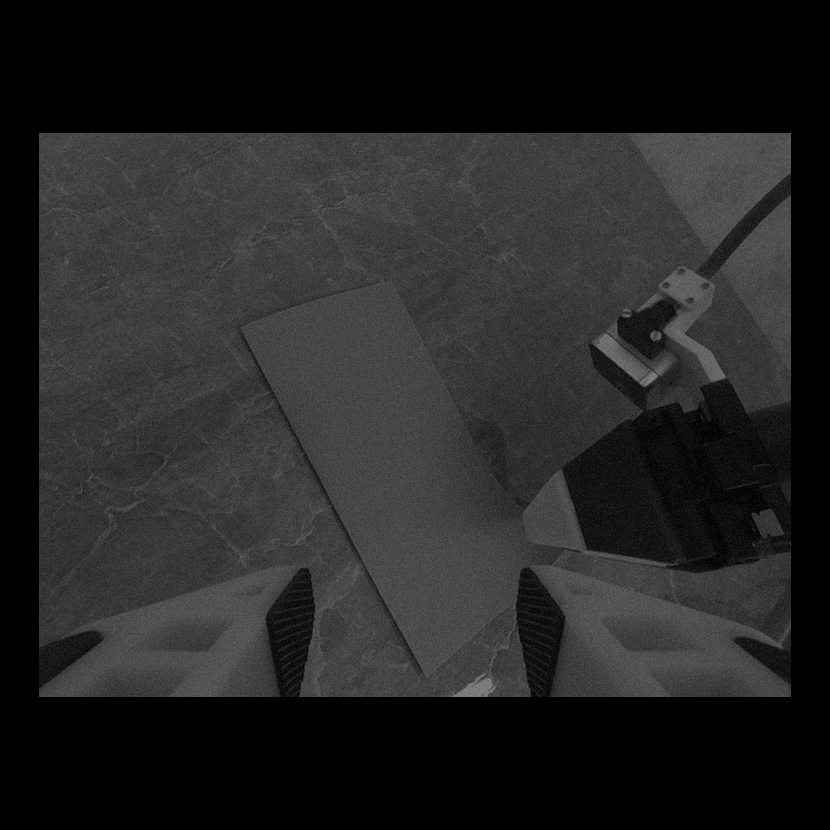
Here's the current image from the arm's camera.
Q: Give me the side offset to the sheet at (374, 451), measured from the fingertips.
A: Approximately 2.2 cm to the left.
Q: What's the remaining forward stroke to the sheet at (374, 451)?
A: Around 14.2 cm forward.
